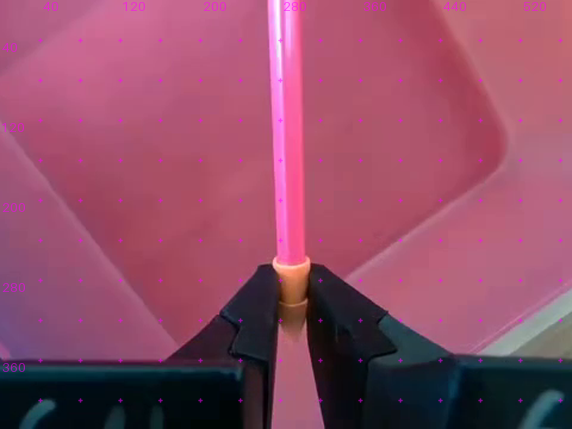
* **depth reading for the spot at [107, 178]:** 5.9 inches.
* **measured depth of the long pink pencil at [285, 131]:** 3.7 inches.
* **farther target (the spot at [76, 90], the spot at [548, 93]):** The spot at [548, 93].
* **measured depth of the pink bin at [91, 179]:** 5.8 inches.
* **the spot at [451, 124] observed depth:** 6.6 inches.
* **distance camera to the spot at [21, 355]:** 5.9 inches.
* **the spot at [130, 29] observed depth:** 5.6 inches.
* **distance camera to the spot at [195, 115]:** 5.9 inches.
